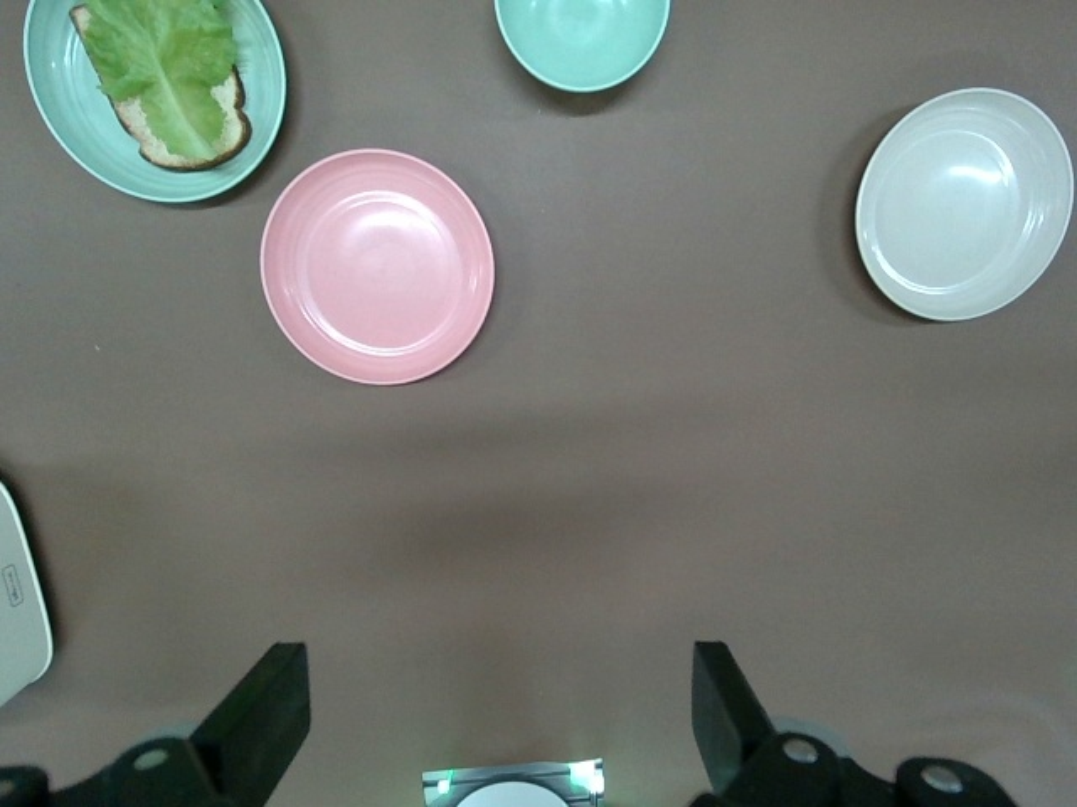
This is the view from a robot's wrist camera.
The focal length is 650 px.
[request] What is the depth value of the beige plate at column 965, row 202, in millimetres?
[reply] 579 millimetres
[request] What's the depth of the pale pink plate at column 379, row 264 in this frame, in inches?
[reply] 22.7 inches
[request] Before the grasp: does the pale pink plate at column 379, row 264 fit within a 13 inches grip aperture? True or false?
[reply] true
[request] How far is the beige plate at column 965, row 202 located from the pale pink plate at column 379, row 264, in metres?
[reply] 0.526 metres
